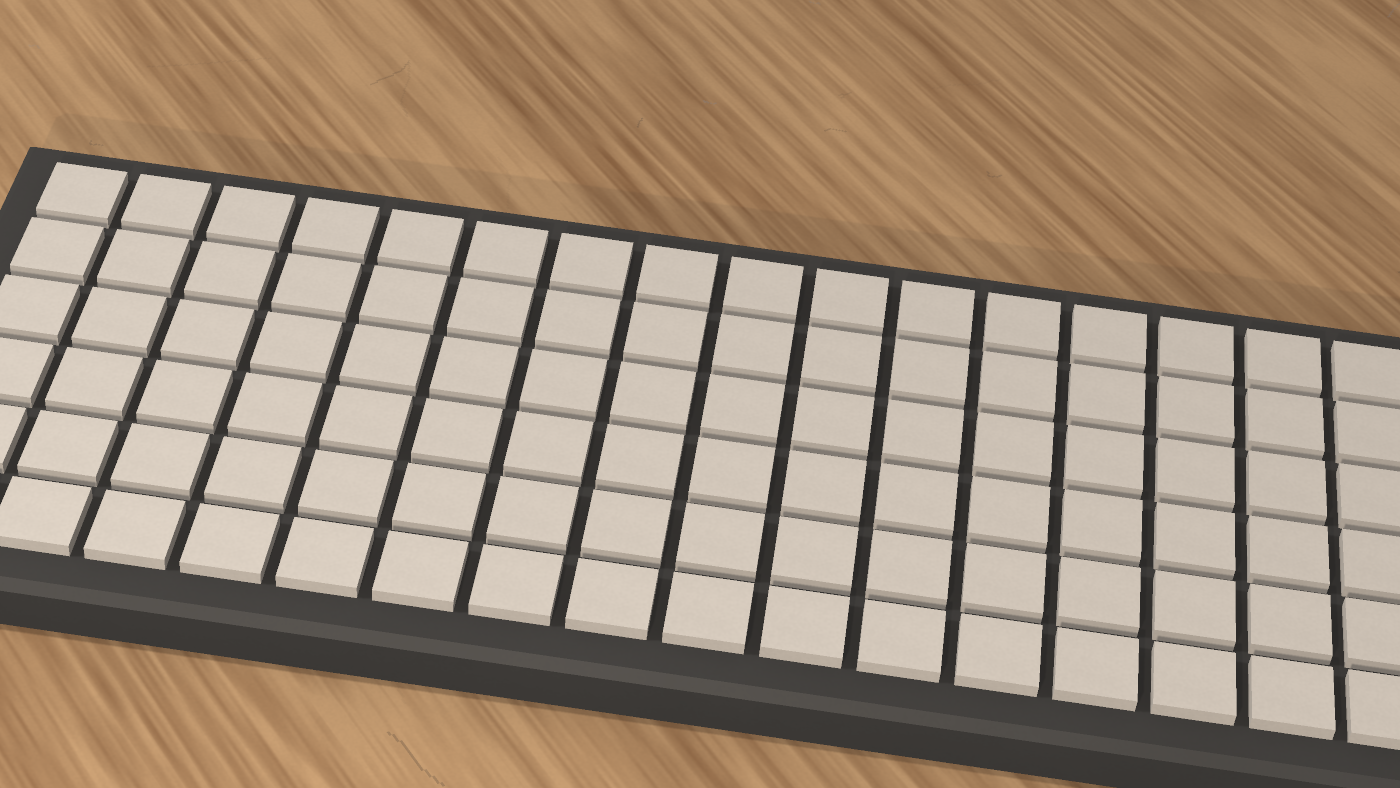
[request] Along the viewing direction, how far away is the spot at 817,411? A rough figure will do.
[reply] Around 24 inches.
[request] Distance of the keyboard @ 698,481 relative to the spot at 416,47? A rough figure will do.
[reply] They're about 7 inches apart.
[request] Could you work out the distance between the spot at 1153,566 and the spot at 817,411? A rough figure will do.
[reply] Estimated: 3 inches.
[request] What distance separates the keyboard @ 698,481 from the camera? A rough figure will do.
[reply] 23 inches, roughly.
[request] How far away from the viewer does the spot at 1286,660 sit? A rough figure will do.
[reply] Somewhere near 22 inches.
